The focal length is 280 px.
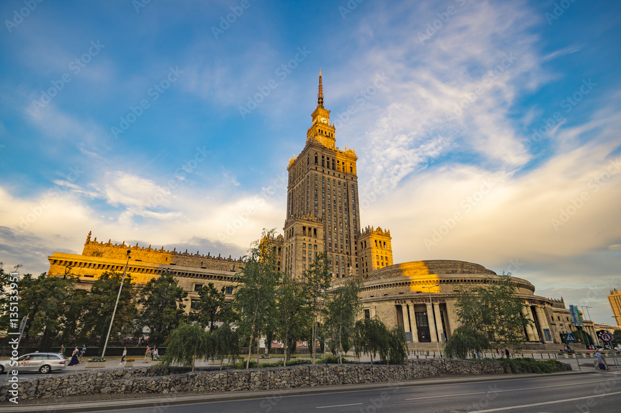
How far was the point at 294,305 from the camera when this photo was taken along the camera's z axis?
32.8 m

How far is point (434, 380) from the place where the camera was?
23.5 m

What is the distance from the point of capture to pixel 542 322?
73250 millimetres

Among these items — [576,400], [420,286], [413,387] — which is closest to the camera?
[576,400]

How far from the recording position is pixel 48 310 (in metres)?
40.8

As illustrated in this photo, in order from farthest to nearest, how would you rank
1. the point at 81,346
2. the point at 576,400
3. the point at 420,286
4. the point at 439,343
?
the point at 420,286
the point at 439,343
the point at 81,346
the point at 576,400

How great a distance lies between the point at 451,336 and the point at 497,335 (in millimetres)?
6161

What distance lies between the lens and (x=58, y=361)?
24.2 meters

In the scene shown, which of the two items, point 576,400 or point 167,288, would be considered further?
point 167,288

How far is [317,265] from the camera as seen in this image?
32.0 m

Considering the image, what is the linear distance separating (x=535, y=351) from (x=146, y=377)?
7562cm

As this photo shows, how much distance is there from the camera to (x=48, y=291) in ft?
134

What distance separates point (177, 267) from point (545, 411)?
266 feet

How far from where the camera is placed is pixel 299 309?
33094 millimetres

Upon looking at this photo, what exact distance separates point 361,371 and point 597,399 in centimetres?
1373

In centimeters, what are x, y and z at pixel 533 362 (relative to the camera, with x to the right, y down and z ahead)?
(2337, 1639, 2952)

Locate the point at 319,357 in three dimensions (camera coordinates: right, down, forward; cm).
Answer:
(122, 2052, 3816)

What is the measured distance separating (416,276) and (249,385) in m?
69.4

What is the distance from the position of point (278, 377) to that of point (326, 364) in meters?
4.52

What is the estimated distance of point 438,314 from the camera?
6994 cm

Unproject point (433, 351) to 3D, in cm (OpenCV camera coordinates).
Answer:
(2552, 3002, 5822)

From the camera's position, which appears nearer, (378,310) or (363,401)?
(363,401)

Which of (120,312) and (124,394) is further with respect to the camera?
(120,312)
